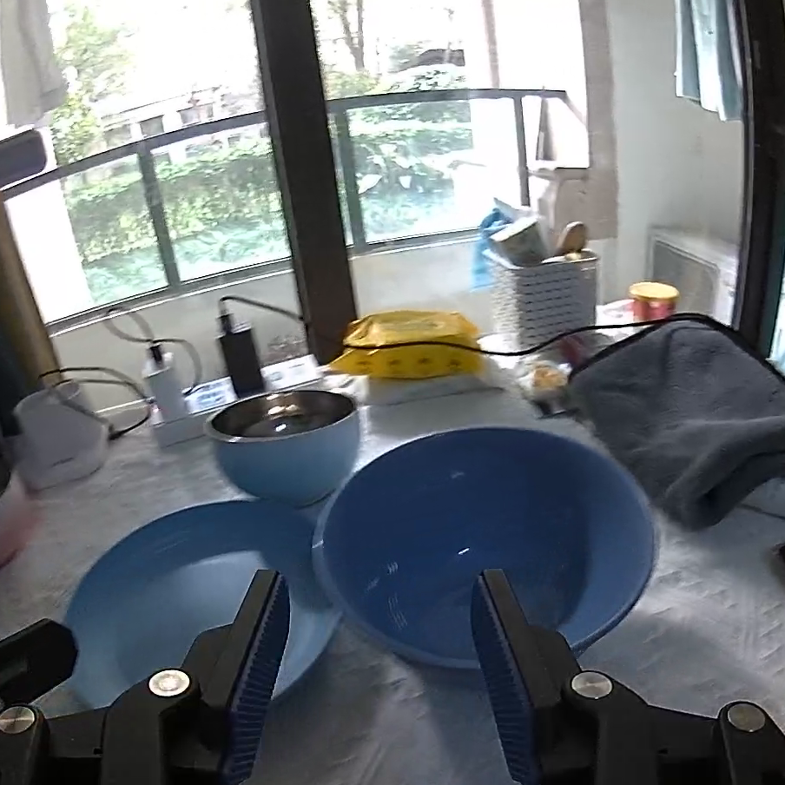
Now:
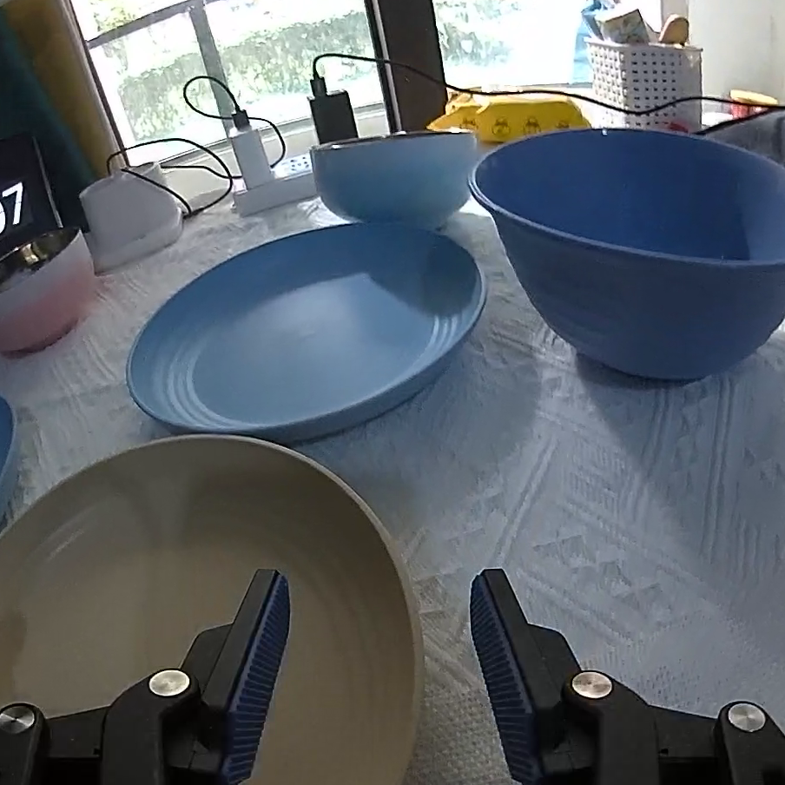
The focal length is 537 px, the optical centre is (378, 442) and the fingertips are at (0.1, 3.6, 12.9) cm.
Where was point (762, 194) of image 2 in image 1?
[605, 504]
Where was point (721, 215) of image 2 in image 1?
[564, 524]
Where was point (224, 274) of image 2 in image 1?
[139, 542]
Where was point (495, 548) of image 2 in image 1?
out of view
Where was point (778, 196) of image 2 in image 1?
[619, 510]
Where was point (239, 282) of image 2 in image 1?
[151, 550]
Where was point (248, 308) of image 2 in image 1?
[158, 575]
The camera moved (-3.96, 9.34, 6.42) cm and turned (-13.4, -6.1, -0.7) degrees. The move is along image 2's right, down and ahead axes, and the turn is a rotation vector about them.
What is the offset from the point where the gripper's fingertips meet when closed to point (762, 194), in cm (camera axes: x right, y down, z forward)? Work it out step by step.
In image 1: (605, 504)
Lens distortion: too large to triangulate
Depth by eye ~ 19.6 cm
Right of the camera ~ 19.3 cm
Down from the camera ~ -12.5 cm
Offset = (right, down, depth) - fingertips = (19.3, -12.5, 19.6) - (0.1, 3.6, 12.9) = (19.2, -16.1, 6.7) cm
Between the fingers? no
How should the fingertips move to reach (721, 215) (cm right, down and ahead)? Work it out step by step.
In image 1: (564, 524)
Lens distortion: too large to triangulate
Depth by eye ~ 22.3 cm
Right of the camera ~ 18.2 cm
Down from the camera ~ -12.0 cm
Offset = (right, down, depth) - fingertips = (18.2, -12.0, 22.3) - (0.1, 3.6, 12.9) = (18.1, -15.6, 9.4) cm
Between the fingers? no
